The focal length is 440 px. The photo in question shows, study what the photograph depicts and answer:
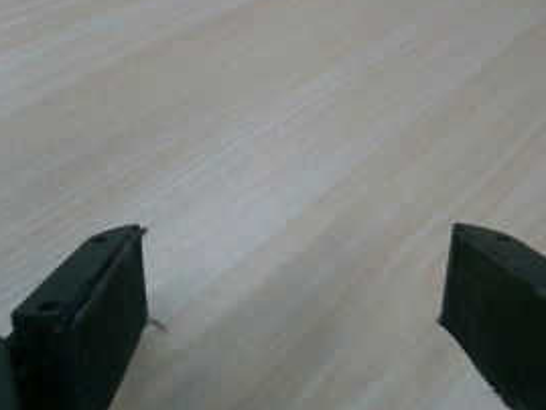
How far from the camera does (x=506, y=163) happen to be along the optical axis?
0.561 feet

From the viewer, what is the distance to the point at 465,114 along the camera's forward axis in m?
0.179

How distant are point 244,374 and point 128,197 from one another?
0.060m

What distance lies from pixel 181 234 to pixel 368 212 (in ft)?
0.200

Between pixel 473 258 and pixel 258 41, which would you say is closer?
pixel 473 258

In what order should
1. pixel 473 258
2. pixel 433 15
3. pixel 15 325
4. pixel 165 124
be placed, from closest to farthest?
pixel 15 325
pixel 473 258
pixel 165 124
pixel 433 15

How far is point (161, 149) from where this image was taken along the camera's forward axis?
13.9cm

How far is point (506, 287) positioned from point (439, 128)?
0.107 meters

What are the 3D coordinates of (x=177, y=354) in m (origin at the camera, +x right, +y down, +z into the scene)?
(-0.025, 0.039, 0.112)

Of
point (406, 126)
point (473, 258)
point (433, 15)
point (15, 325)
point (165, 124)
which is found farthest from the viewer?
point (433, 15)

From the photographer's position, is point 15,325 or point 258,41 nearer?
point 15,325

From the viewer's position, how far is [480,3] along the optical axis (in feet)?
0.713

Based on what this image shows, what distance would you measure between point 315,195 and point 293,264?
1.02 inches

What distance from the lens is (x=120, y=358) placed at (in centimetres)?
8.0

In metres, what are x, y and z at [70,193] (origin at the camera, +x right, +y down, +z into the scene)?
(-0.059, -0.003, 0.125)

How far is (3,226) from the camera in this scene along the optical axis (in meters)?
0.117

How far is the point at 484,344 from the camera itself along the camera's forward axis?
0.084m

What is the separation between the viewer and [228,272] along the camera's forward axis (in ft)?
0.411

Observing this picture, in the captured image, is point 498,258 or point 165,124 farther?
point 165,124

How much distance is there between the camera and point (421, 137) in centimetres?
16.7

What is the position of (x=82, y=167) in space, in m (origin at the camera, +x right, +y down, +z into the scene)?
(-0.057, -0.011, 0.130)

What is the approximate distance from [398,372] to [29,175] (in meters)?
0.119

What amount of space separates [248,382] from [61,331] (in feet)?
0.208
